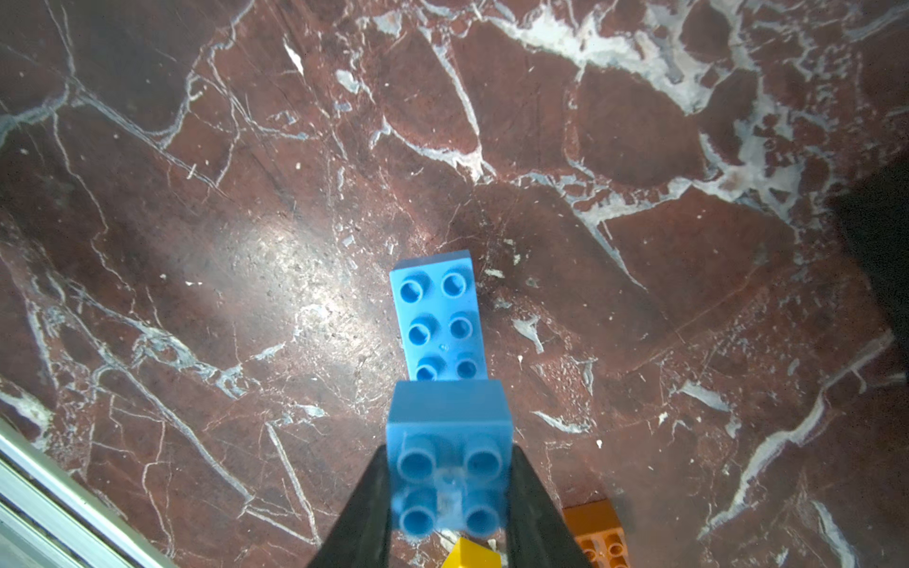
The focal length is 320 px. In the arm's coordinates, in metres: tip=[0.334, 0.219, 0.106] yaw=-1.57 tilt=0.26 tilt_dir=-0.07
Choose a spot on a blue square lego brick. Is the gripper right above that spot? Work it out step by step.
Blue square lego brick: pixel (450, 442)
Going straight down, the gripper lands at: (449, 461)
Gap right in the picture ≈ 0.000 m
Gap up in the picture ≈ 0.016 m
Picture right, in the arm's axes = (cos(yaw), sin(yaw)) = (cos(-1.57), sin(-1.57)) = (0.001, -1.000)
Picture up, in the arm's axes = (-sin(yaw), cos(yaw)) = (1.000, 0.001)
Move = gap right × picture right + gap up × picture up = 0.000 × (0.001, -1.000) + 0.016 × (1.000, 0.001) = (0.016, 0.000) m
New position = tip + move = (0.334, 0.219) + (0.016, 0.000) = (0.350, 0.219) m
Length of the move = √(0.016² + 0.000²) = 0.016 m
Lined up (within 0.02 m)? 0.016 < 0.02, so yes
